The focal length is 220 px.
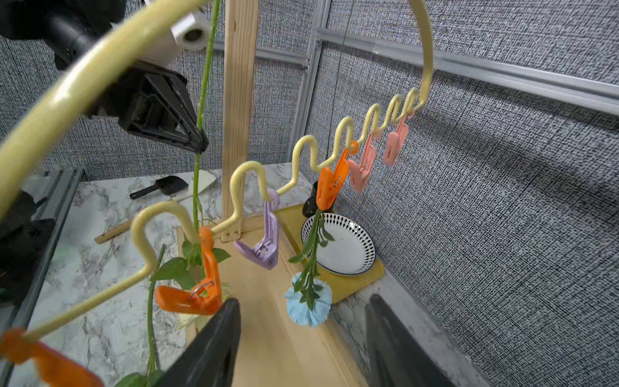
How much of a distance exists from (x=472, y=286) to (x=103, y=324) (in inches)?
26.95

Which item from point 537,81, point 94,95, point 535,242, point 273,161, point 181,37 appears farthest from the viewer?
point 273,161

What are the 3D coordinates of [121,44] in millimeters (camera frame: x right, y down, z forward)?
(-54, -40, 64)

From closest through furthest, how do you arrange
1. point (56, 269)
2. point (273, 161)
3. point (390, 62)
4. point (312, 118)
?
point (56, 269)
point (390, 62)
point (312, 118)
point (273, 161)

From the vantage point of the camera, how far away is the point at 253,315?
0.43m

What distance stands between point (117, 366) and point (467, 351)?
24.97 inches

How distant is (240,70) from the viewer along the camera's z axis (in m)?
0.36

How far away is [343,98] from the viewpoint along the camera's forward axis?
2.419ft

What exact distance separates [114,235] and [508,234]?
32.18 inches

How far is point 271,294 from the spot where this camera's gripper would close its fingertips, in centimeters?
42.0

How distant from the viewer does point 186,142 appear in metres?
0.24

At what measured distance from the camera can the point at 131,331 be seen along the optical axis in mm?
376

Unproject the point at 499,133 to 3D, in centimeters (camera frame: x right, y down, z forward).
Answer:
(35.0, -9.0, 38.2)

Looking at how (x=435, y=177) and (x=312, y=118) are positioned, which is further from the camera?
(x=312, y=118)

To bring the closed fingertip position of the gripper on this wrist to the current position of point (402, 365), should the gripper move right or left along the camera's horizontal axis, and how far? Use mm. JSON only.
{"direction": "right", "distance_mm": 28}

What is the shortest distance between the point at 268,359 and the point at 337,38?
31.33 inches

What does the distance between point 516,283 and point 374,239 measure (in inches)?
12.63

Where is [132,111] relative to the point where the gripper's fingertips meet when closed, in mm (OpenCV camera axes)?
(-177, -125, 129)

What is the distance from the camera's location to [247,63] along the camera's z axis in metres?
0.36

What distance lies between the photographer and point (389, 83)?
583 millimetres

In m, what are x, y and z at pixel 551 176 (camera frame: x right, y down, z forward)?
(0.380, -0.016, 0.329)

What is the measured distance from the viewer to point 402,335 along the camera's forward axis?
0.07 m

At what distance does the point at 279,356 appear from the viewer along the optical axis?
387mm

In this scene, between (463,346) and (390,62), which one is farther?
(390,62)

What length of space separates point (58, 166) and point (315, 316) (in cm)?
86.2

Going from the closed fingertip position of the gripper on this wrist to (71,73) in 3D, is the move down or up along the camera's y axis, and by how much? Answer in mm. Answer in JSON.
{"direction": "up", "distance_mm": 81}

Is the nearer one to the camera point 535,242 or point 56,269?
point 535,242
